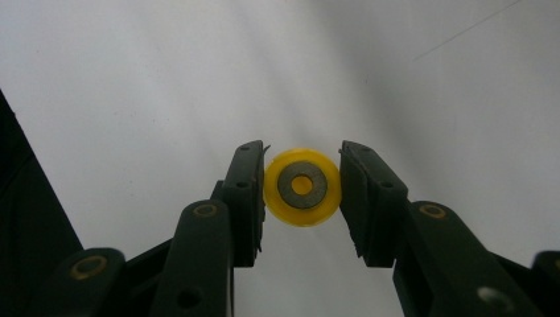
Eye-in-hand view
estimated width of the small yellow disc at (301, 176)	2.3 cm
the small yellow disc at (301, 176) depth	8.7 cm
